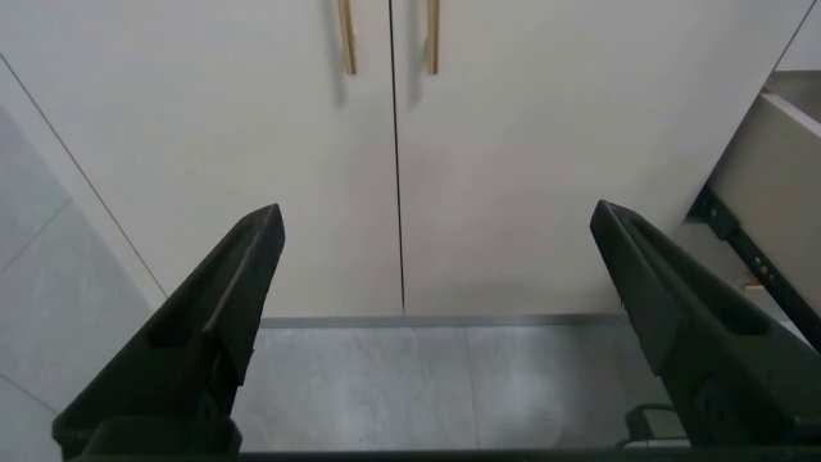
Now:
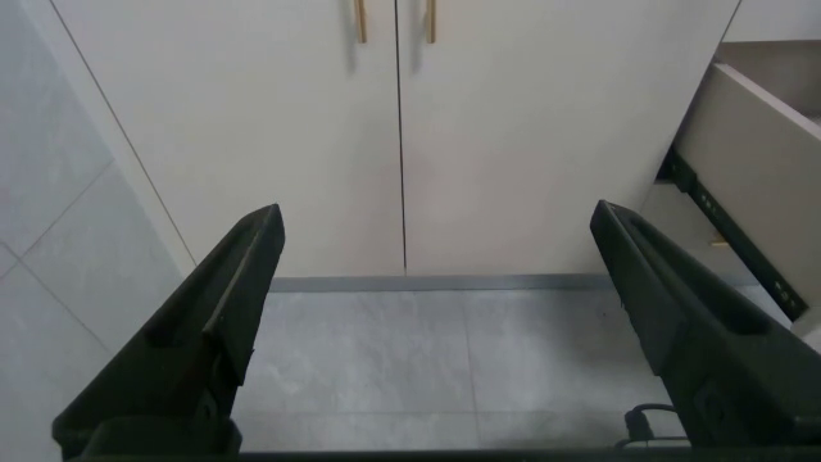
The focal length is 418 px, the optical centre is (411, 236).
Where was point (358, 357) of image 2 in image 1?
[352, 405]
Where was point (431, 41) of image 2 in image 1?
[433, 72]
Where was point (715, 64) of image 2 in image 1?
[763, 95]
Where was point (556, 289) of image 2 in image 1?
[567, 324]
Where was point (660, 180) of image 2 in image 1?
[692, 217]
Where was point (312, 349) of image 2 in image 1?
[301, 396]
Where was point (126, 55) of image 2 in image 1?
[70, 88]
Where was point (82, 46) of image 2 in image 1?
[16, 77]
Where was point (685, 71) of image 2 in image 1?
[729, 102]
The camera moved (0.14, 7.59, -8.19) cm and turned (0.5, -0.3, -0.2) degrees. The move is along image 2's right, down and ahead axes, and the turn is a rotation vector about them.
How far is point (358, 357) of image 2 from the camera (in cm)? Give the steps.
Same point in image 1: (352, 405)
Lens distortion: small
Without the rotation = (352, 405) rotated by (-0.5, 0.3, 0.2) degrees = (353, 409)
Parallax in y = 409 − 357 = 52 px
Pixels from centre = 409 − 236 = 173 px
Depth = (focal length × move down − pixels from centre × move ahead) / parallax = (418 × 7.59 − 173 × (-8.19)) / 52 = (3172.62 − (-1416.87)) / 52 = 4589.49 / 52 = 88.3 cm
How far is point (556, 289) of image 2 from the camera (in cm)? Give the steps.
Same point in image 1: (567, 324)
Lens distortion: small
Without the rotation = (567, 324) rotated by (-0.5, 0.3, 0.2) degrees = (569, 329)
Parallax in y = 329 − 289 = 40 px
Pixels from centre = 329 − 236 = 93 px
Depth = (focal length × move down − pixels from centre × move ahead) / parallax = (418 × 7.59 − 93 × (-8.19)) / 40 = (3172.62 − (-761.67)) / 40 = 3934.29 / 40 = 98.4 cm
